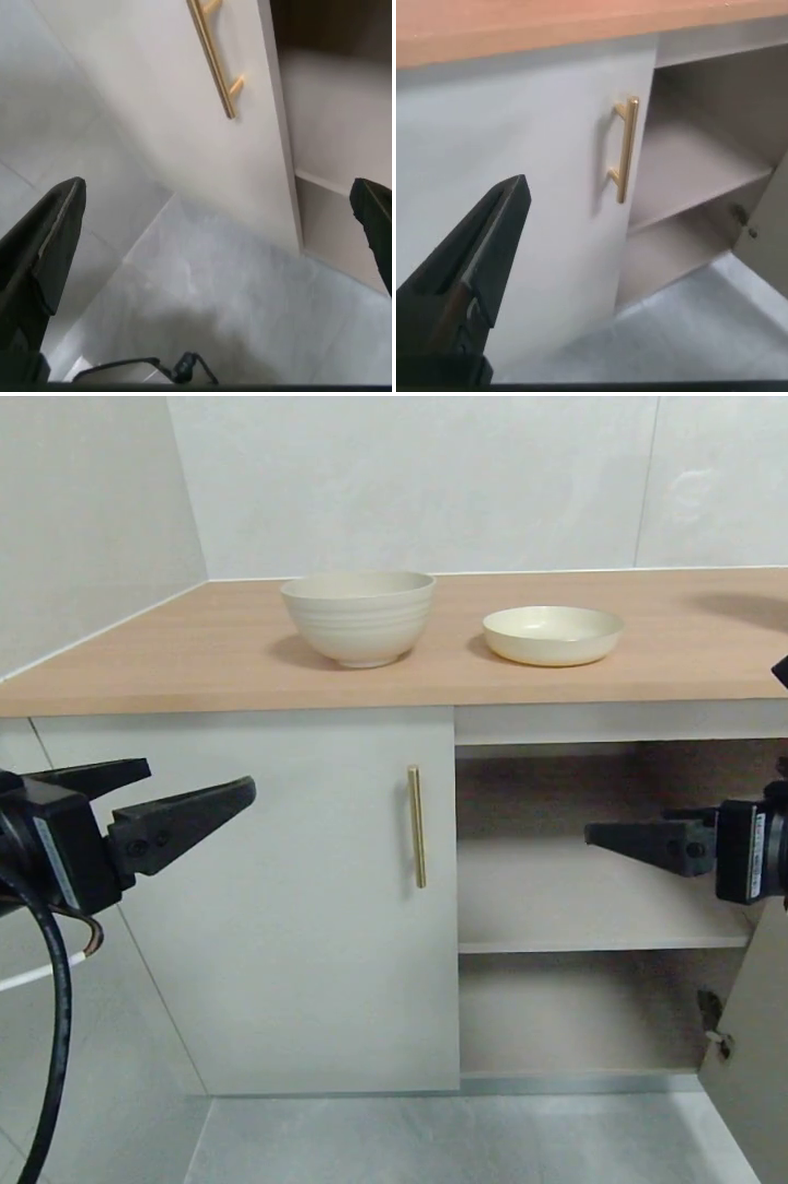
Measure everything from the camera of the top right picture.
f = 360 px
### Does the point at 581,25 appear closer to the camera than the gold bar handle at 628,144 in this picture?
yes

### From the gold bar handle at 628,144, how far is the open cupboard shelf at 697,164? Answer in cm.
approximately 38.9 cm

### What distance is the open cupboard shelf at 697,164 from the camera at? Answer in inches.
approximately 28.6 in

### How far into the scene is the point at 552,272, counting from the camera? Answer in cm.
approximately 56.6 cm

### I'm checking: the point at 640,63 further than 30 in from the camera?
no

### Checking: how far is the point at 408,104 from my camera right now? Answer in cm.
approximately 28.1 cm

